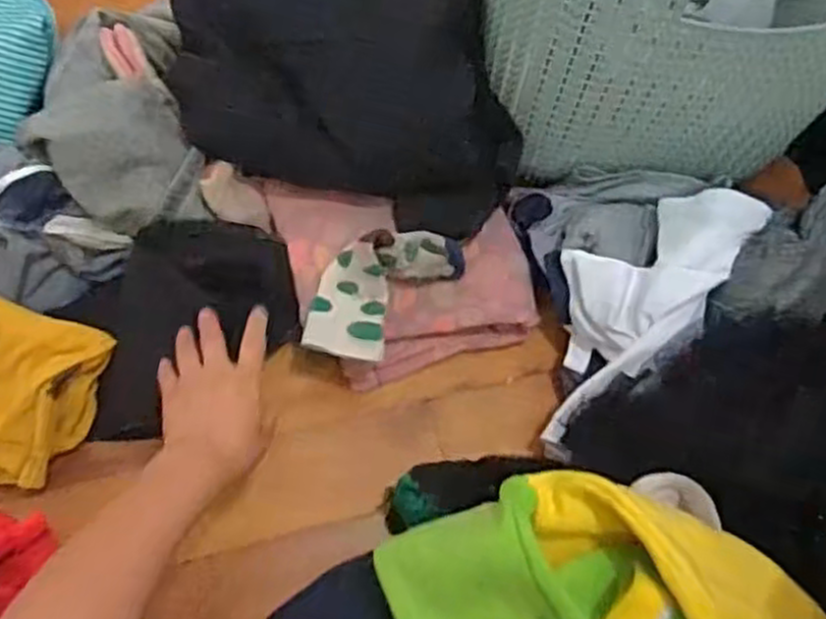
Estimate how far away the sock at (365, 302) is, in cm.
70.6
